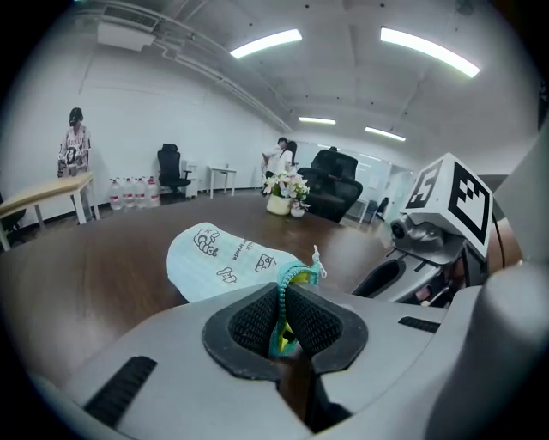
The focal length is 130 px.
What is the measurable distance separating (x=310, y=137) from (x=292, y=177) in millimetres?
5498

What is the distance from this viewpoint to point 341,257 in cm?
34.6

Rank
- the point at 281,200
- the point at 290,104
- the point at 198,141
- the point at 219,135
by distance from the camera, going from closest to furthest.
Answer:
the point at 281,200
the point at 198,141
the point at 219,135
the point at 290,104

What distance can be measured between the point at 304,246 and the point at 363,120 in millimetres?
5950

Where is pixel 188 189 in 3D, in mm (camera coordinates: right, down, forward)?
(-2072, -674, 2573)

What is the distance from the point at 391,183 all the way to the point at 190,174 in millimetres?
6522

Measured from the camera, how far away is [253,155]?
171.58 inches

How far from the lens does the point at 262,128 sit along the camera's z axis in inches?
163.15

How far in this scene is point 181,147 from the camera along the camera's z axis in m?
2.277

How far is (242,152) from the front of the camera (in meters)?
3.882

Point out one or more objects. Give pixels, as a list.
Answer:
- pale blue pencil pouch [225, 262]

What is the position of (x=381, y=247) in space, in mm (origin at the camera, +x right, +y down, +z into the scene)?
(436, 120, 468)

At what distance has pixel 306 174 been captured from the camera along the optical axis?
92.2cm

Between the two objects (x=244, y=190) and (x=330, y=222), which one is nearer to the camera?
(x=330, y=222)

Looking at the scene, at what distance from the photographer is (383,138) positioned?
11.889 ft

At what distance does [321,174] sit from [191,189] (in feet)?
9.707

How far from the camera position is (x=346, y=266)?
1.001 feet

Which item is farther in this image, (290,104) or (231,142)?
(290,104)
